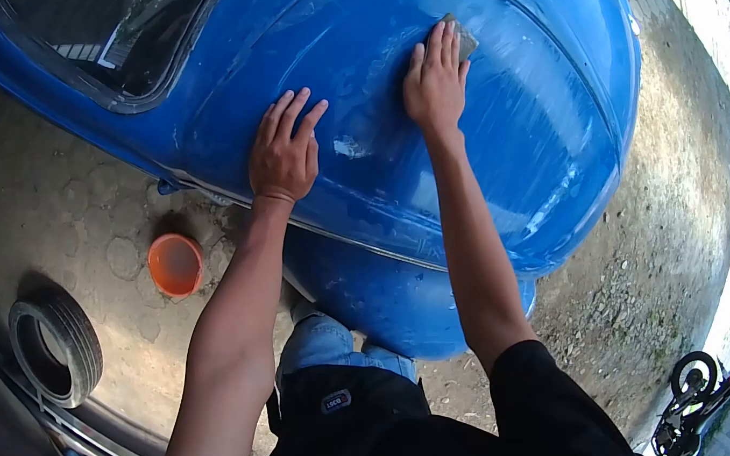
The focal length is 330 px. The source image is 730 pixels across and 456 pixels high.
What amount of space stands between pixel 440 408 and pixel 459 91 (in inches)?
67.02

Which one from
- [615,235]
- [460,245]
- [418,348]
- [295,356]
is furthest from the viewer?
[615,235]

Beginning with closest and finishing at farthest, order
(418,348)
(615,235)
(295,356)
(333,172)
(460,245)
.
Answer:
1. (460,245)
2. (333,172)
3. (295,356)
4. (418,348)
5. (615,235)

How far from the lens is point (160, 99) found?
0.342 metres

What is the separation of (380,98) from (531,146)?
0.926 feet

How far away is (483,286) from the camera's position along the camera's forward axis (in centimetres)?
33.5

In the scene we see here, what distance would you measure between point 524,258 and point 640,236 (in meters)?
1.756

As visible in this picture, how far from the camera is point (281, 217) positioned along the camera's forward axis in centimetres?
40.4

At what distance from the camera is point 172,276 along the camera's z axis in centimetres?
110.3

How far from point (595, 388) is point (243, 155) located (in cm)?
261.5

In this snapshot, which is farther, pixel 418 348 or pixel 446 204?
pixel 418 348

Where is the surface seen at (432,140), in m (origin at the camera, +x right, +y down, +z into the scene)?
(0.080, -0.104, 0.380)

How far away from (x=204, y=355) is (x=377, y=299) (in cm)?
51.7

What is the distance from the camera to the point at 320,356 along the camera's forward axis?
1.837ft

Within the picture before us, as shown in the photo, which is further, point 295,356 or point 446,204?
point 295,356

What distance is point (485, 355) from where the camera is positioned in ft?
1.062

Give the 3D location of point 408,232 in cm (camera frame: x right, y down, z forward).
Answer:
(6.9, 0.6, 52.5)

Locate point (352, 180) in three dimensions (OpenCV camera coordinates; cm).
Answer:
(-1.8, -6.9, 47.1)

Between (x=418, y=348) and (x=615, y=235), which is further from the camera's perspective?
(x=615, y=235)

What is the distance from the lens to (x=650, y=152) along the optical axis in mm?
1553

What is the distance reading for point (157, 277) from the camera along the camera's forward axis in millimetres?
1090

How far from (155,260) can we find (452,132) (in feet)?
3.787

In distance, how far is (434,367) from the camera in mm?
1538
